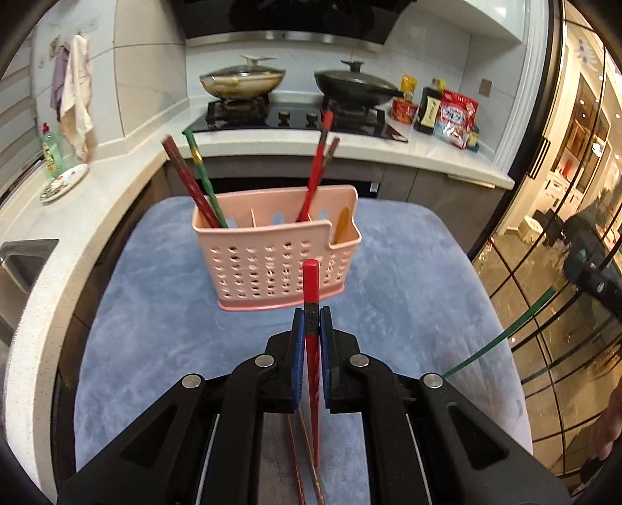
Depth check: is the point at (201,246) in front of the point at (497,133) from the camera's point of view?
Yes.
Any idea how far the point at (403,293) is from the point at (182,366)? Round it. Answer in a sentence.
Between the point at (403,293) and the point at (182,366), the distance is 34 cm.
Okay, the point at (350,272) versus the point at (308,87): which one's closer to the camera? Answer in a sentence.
Between the point at (350,272) and the point at (308,87), the one that comes first in depth is the point at (350,272).
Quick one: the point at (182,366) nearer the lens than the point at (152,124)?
Yes.
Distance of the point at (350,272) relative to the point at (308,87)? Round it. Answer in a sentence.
From the point at (308,87) to the point at (350,272) it is 100 cm.
